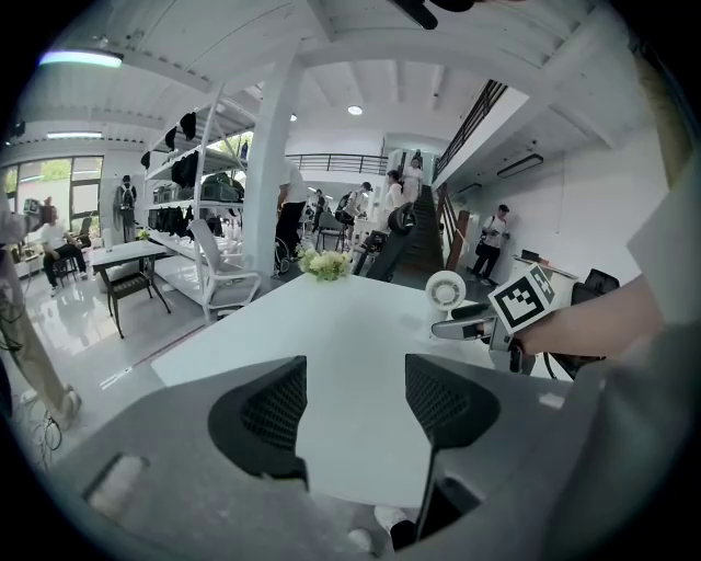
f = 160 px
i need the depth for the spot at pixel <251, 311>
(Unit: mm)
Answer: Around 319 millimetres.
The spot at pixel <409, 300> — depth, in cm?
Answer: 51.5 centimetres.
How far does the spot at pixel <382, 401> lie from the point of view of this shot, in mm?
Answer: Approximately 188 millimetres.
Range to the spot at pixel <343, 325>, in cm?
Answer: Depth: 33.8 centimetres.
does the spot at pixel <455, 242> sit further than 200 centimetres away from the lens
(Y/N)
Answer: Y
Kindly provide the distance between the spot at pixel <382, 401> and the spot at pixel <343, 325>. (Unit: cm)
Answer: Estimated: 17.3 centimetres.
